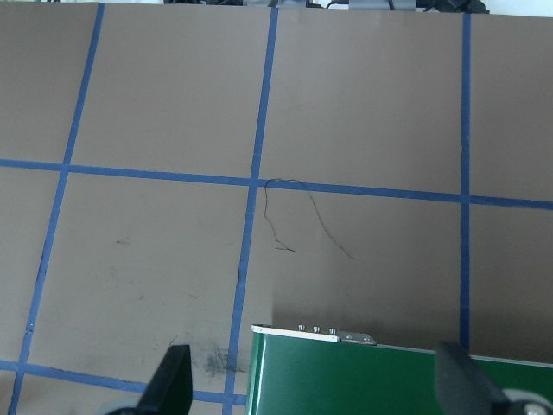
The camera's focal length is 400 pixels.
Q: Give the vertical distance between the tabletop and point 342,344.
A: around 0.07 meters
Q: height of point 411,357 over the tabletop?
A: around 0.07 meters
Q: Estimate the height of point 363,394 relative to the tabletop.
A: around 0.07 meters
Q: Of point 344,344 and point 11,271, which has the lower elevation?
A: point 11,271
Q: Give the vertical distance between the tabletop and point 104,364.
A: around 0.00 meters
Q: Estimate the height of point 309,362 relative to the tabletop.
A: around 0.07 meters
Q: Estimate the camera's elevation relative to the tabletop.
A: around 0.45 meters
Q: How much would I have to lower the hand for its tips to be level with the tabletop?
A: around 0.29 meters
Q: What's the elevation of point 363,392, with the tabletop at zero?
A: around 0.07 meters
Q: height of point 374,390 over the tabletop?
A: around 0.07 meters
